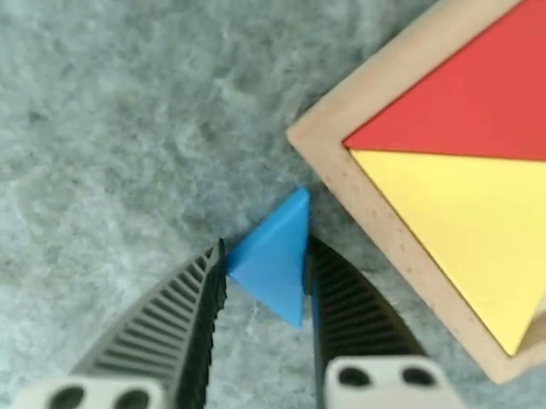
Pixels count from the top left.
Give me the depth of the surface at (307, 71). Use millimetres. Tell me briefly.
Looking through the camera, the surface at (307, 71) is about 95 mm away.
What is the depth value of the surface at (149, 166) (millimetres)? Tell me briefly.
Along the camera's viewing axis, the surface at (149, 166) is 104 mm out.
Report the depth value at the surface at (327, 327). Use millimetres. Tell me briefly.
Measured from the camera, the surface at (327, 327) is 88 mm away.
Where along the depth axis is the surface at (208, 322), counting from the camera (millimetres)? Tell me briefly.
The surface at (208, 322) appears at a camera distance of 97 mm.
Checking: how far is the surface at (357, 66) from my camera right now (millimetres)? Tell me briefly.
The surface at (357, 66) lies at roughly 94 mm from the camera.
How far into the scene is the surface at (30, 60), counting from the camera (millimetres)? Tell me briefly.
The surface at (30, 60) is at a depth of 93 mm.
